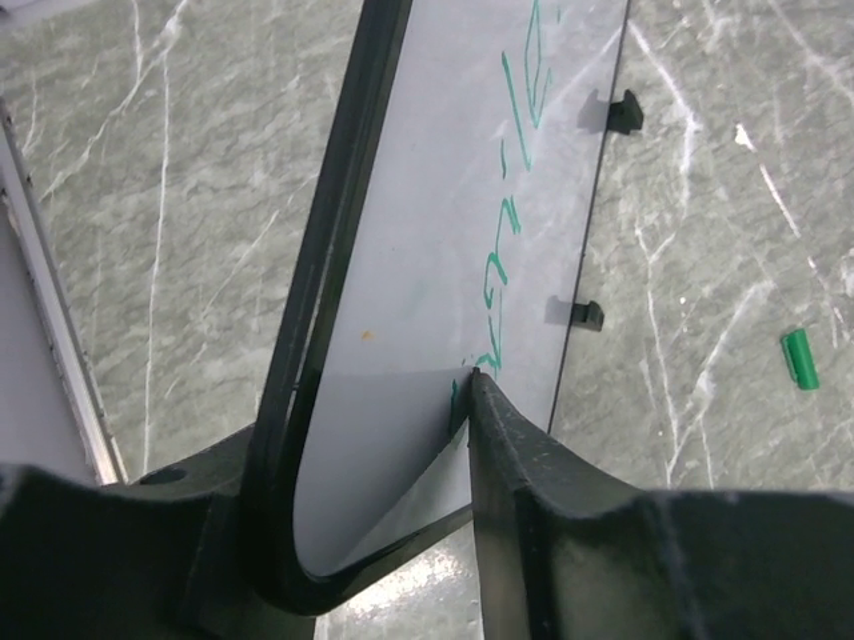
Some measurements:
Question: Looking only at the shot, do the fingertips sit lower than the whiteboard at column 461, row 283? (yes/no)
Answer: Yes.

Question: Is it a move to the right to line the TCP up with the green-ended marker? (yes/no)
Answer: Yes.

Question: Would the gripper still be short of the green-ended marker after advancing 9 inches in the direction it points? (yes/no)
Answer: No.

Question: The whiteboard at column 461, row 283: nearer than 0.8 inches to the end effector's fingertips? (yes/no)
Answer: No.

